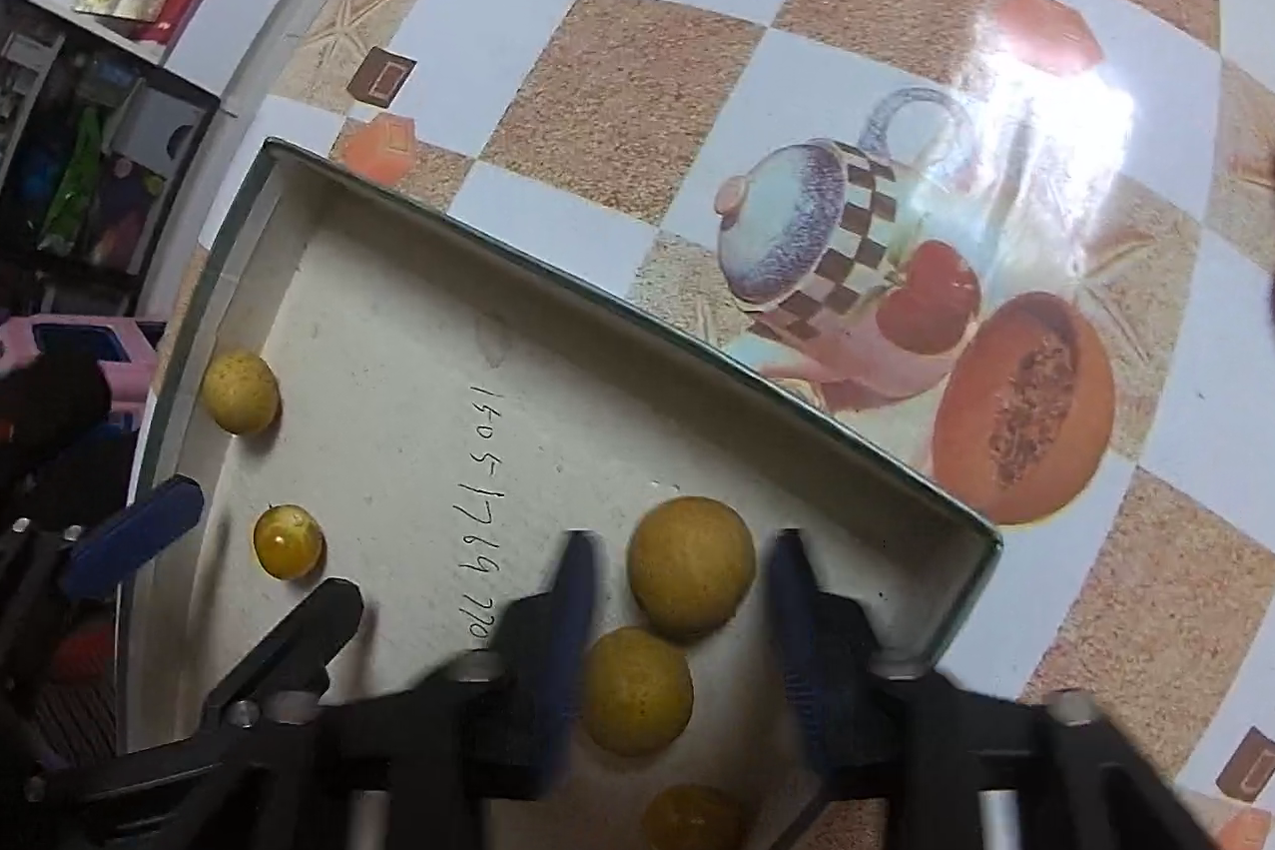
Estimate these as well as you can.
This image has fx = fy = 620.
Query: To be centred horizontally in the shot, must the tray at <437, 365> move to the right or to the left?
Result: right
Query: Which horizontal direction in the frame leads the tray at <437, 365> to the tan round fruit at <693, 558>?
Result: right
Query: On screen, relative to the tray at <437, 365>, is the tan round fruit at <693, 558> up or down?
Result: down
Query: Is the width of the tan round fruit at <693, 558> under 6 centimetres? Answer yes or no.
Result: Yes.
